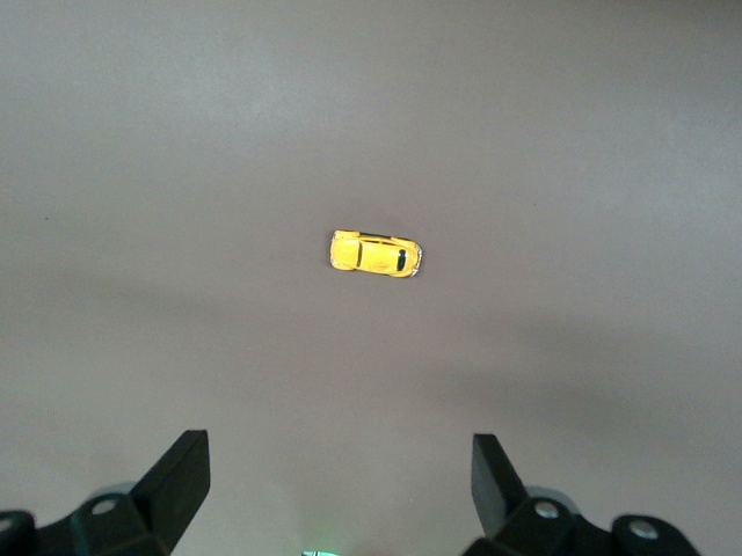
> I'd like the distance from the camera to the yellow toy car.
Around 52.3 cm.
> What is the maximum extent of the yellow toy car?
Around 10.7 cm.
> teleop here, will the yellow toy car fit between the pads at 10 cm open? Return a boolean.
True
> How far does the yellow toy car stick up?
Around 3.6 cm.
